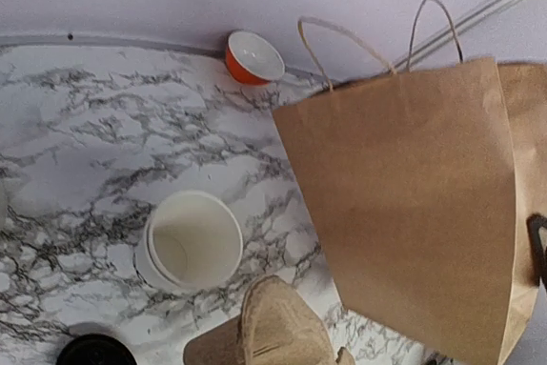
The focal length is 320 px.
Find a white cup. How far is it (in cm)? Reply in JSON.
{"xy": [190, 248], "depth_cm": 36.5}
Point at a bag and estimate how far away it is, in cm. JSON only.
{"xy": [408, 172], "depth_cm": 27.1}
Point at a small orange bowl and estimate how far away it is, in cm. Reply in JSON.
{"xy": [257, 53], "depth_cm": 54.9}
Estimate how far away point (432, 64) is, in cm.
66.8
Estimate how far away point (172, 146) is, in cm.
43.5
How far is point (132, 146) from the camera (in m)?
0.402
